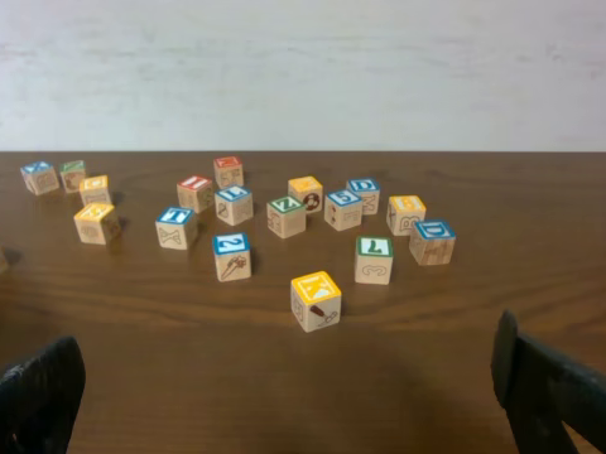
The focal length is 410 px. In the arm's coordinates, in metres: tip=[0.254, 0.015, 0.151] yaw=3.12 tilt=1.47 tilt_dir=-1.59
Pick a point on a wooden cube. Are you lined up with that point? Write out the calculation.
Wooden cube: at (314, 289)
Where the gripper would land if lowered straight down: below the image
Error right in the image ≈ 0.017 m
Error up in the image ≈ 0.178 m
Image right, in the arm's axes = (cos(yaw), sin(yaw)) = (cos(3.12), sin(3.12)) = (-1.000, 0.022)
Image up, in the arm's axes = (-sin(yaw), cos(yaw)) = (-0.022, -1.000)
Move = error right × image right + error up × image up = 0.017 × (-1.000, 0.022) + 0.178 × (-0.022, -1.000) = (-0.021, -0.178) m
Goal = tip + move = (0.254, 0.015) + (-0.021, -0.178) = (0.233, -0.163) m
Distance to move = √((-0.021)² + (-0.178)²) = 0.179 m
Lined up (within 0.02 m)? 0.179 ≥ 0.02, so no
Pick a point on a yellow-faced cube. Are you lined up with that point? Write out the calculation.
Yellow-faced cube: at (407, 208)
Where the gripper would land if lowered straight down: below the image
Error right in the image ≈ 0.117 m
Error up in the image ≈ 0.302 m
Image right, in the arm's axes = (cos(yaw), sin(yaw)) = (cos(3.12), sin(3.12)) = (-1.000, 0.022)
Image up, in the arm's axes = (-sin(yaw), cos(yaw)) = (-0.022, -1.000)
Move = error right × image right + error up × image up = 0.117 × (-1.000, 0.022) + 0.302 × (-0.022, -1.000) = (-0.124, -0.299) m
Goal = tip + move = (0.254, 0.015) + (-0.124, -0.299) = (0.130, -0.284) m
Distance to move = √((-0.124)² + (-0.299)²) = 0.324 m
Lined up (within 0.02 m)? 0.324 ≥ 0.02, so no
